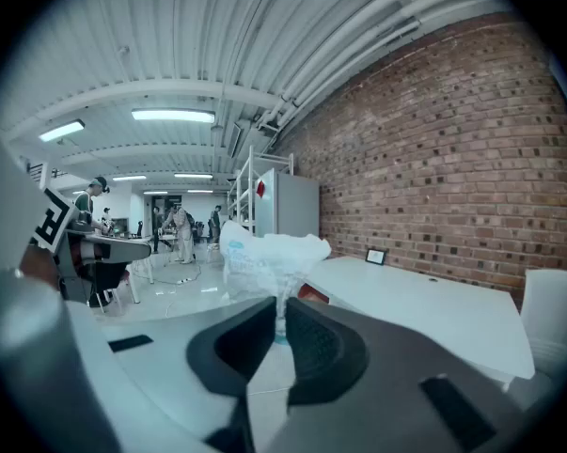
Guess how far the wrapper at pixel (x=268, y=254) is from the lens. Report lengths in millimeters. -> 112
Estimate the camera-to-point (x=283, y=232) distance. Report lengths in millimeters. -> 1269
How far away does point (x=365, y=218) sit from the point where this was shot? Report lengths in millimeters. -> 1065
